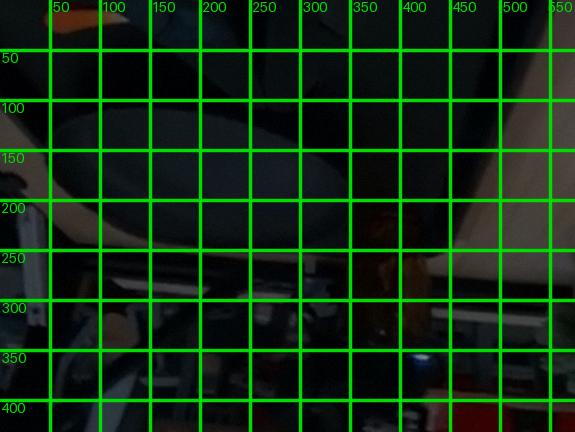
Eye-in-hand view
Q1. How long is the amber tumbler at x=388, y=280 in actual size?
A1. 12.7 cm

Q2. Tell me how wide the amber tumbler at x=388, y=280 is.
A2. 8.2 cm

